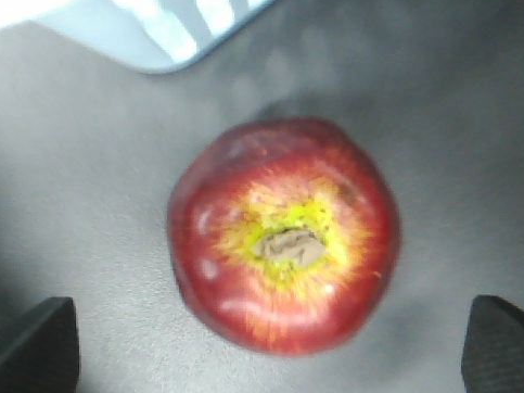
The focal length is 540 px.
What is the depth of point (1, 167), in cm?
21.7
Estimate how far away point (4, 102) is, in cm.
21.7
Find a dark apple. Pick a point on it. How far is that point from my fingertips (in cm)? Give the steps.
Where the fingertips would meet: at (274, 336), depth ≈ 12.0 cm
Dark apple: at (284, 218), depth ≈ 13.0 cm
Forward = object depth - fingertip depth = 13.0 - 12.0 = 1.0 cm
Right of the fingertips ≈ 0.2 cm
Down from the fingertips ≈ -2.6 cm
Straight-line distance = sqrt(forward^2 + right^2 + down^2) = sqrt(1.0^2 + 0.2^2 + (-2.6)^2) = 2.8 cm
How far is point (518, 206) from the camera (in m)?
0.21
